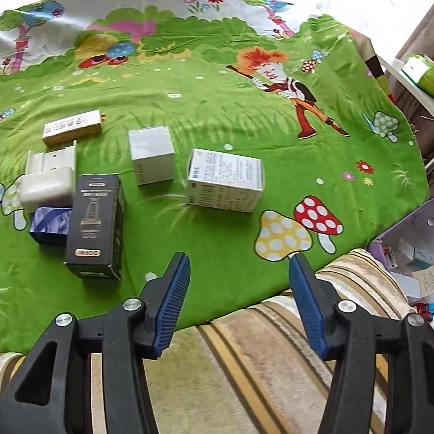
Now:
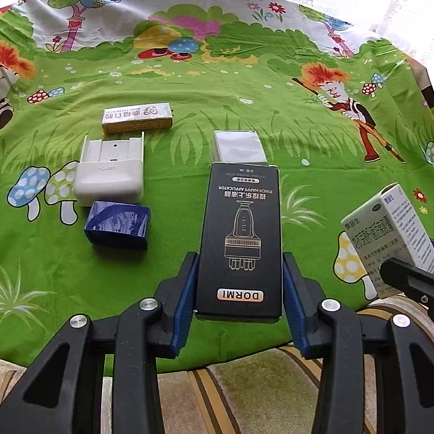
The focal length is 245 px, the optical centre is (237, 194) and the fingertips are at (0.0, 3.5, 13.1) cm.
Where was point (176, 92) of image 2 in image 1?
[108, 97]
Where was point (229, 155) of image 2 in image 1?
[141, 151]
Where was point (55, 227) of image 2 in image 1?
[10, 233]
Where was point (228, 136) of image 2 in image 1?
[141, 135]
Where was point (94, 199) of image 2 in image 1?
[36, 206]
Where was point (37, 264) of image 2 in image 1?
out of view
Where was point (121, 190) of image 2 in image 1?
[55, 195]
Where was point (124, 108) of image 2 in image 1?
[61, 121]
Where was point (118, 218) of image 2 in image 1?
[56, 221]
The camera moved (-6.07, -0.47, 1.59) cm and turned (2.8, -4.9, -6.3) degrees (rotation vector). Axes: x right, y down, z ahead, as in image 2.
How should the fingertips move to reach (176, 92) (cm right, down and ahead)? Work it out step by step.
Match in image 1: (108, 97)
Lens distortion: too large to triangulate
Depth by eye ≈ 30.5 cm
Right of the camera ≈ -8.4 cm
Down from the camera ≈ -13.9 cm
Offset = (right, down, depth) - fingertips = (-8.4, -13.9, 30.5) - (0.0, 3.5, 13.1) = (-8.4, -17.4, 17.4) cm
If I closed now, would that point be between the fingertips? no
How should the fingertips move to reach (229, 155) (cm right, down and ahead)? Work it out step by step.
Match in image 1: (141, 151)
Lens distortion: too large to triangulate
Depth by eye ≈ 20.0 cm
Right of the camera = (x - centre x) * depth / focal length = (229 - 237) * 20.0 / 245 = -0.7 cm
Down from the camera = (y - centre y) * depth / focal length = (155 - 194) * 20.0 / 245 = -3.2 cm
Offset = (right, down, depth) - fingertips = (-0.7, -3.2, 20.0) - (0.0, 3.5, 13.1) = (-0.7, -6.7, 6.9) cm
If I closed now, would that point be between the fingertips? no
